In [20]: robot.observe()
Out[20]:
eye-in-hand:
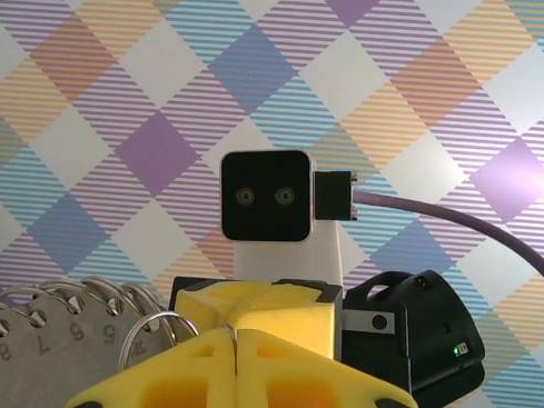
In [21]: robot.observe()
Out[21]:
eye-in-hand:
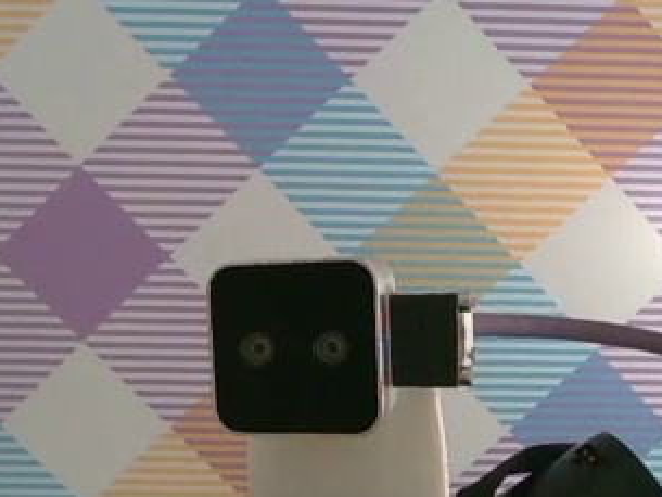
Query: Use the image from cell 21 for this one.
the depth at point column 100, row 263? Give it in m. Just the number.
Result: 0.602
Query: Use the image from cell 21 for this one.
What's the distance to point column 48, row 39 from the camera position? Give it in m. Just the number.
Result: 0.591
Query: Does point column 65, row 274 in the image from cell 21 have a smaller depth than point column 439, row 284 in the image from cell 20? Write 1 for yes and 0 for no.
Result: 0
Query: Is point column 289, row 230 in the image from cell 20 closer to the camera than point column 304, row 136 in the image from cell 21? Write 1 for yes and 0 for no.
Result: 1
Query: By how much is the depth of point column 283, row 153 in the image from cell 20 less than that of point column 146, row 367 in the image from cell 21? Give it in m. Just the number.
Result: 0.408
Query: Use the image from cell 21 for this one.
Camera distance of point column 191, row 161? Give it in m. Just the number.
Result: 0.601
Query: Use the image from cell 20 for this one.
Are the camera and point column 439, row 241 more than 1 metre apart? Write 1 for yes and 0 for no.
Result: 0
